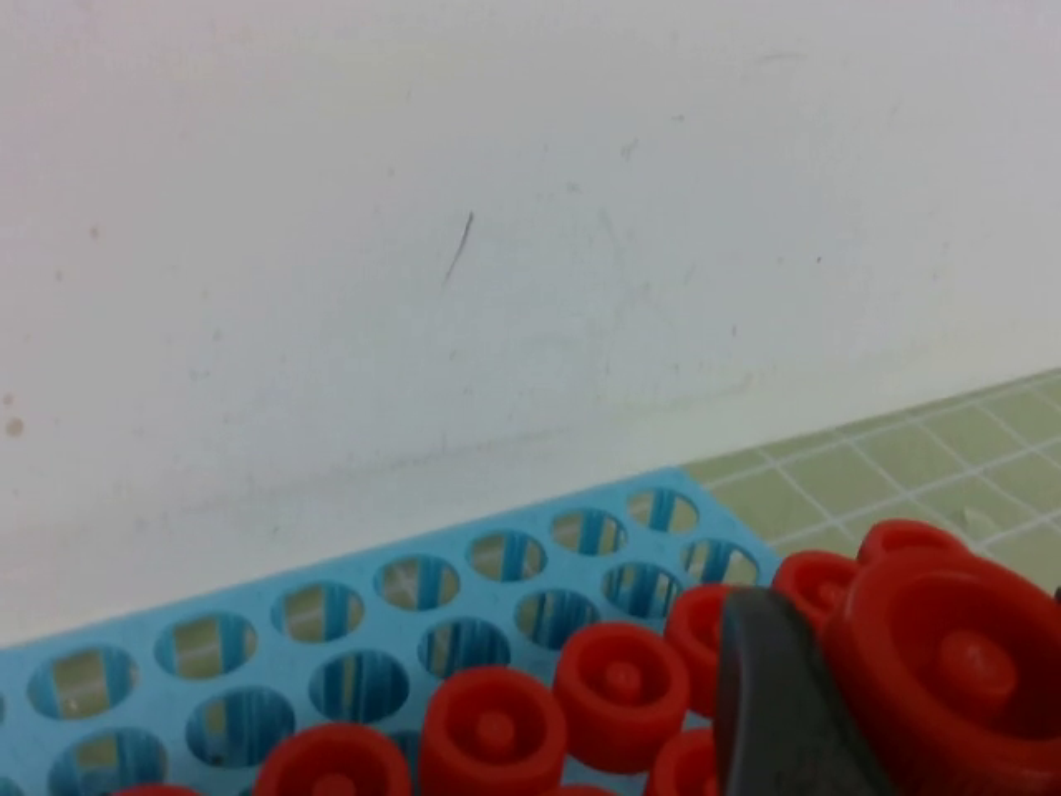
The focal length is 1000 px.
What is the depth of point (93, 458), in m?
0.313
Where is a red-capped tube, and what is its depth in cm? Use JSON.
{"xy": [620, 687], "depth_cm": 20.8}
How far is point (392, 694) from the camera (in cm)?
28.0
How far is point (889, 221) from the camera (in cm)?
43.5
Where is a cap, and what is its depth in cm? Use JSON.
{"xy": [334, 758], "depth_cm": 18.6}
